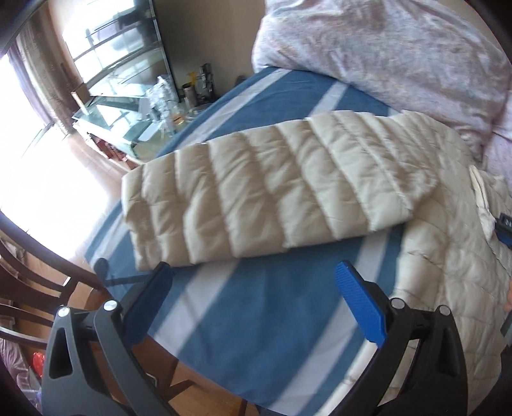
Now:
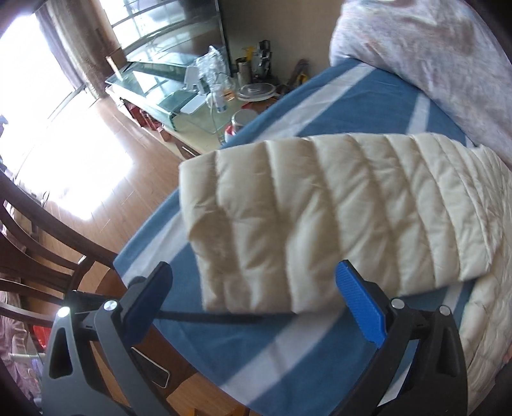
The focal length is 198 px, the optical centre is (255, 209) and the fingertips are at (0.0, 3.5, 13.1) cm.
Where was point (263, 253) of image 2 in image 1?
[168, 222]
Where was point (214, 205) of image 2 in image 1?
[139, 198]
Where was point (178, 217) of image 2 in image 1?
[123, 213]
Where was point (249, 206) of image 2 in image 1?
[159, 194]
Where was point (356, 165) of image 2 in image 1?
[238, 153]
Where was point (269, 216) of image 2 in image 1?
[172, 198]
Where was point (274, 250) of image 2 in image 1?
[175, 220]
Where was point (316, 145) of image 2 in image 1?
[210, 146]
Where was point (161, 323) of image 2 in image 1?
[113, 288]
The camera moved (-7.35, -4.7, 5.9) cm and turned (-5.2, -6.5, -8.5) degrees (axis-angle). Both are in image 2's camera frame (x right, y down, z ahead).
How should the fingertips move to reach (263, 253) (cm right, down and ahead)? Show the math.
Same point in image 1: (168, 222)
Lens distortion: too large to triangulate
Estimated depth: about 14.0 cm
Right of the camera = (x - centre x) * depth / focal length = (263 - 255) * 14.0 / 198 = 0.6 cm
Down from the camera = (y - centre y) * depth / focal length = (253 - 209) * 14.0 / 198 = 3.1 cm
Offset = (right, down, depth) - fingertips = (0.6, 3.1, 14.0) - (0.0, 3.5, 13.1) = (0.6, -0.4, 0.9) cm
Between the fingers? maybe
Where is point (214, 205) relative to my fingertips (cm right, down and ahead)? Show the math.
Same point in image 1: (139, 198)
Lens distortion: too large to triangulate
Estimated depth: about 15.2 cm
Right of the camera = (x - centre x) * depth / focal length = (214 - 255) * 15.2 / 198 = -3.1 cm
Down from the camera = (y - centre y) * depth / focal length = (205 - 209) * 15.2 / 198 = -0.3 cm
Offset = (right, down, depth) - fingertips = (-3.1, -0.3, 15.2) - (0.0, 3.5, 13.1) = (-3.1, -3.8, 2.1) cm
Between the fingers? no
